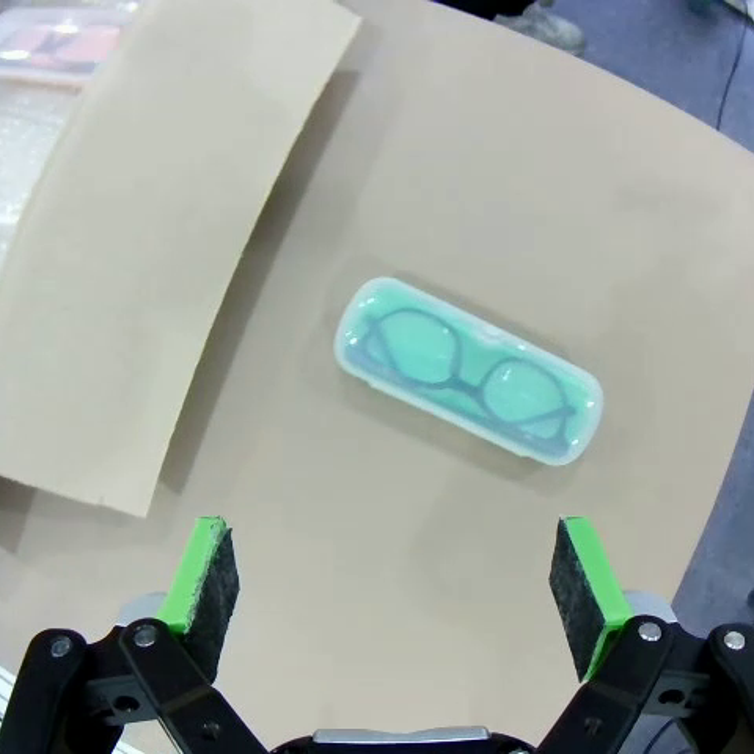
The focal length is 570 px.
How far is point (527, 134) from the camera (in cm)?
35.4
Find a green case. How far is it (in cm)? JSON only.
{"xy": [468, 391], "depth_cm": 32.8}
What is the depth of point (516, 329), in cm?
35.1
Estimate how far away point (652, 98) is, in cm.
36.2
